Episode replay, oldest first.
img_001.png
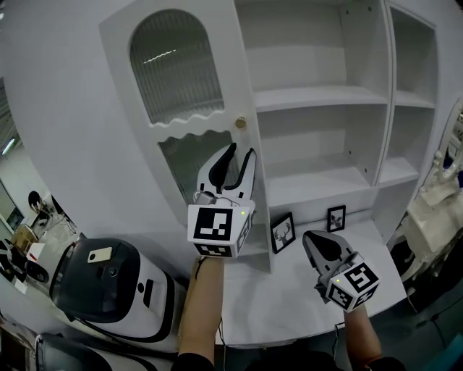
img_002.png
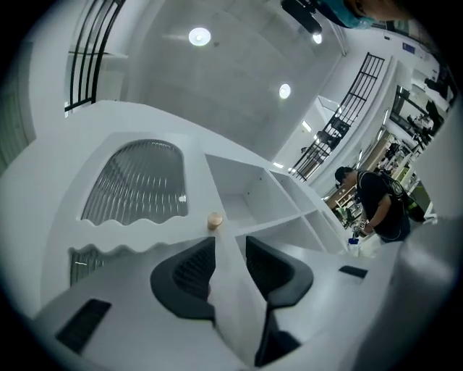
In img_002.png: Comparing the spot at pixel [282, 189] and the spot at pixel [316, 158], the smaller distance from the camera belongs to the spot at pixel [282, 189].
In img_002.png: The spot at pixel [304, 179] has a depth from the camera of 4.1 m.
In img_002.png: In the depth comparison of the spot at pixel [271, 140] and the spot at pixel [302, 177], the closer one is the spot at pixel [302, 177].
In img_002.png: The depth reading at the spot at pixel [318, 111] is 4.0 m.
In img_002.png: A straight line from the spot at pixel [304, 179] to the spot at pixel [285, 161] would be 1.8 m long.
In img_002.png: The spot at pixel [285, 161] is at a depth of 5.5 m.
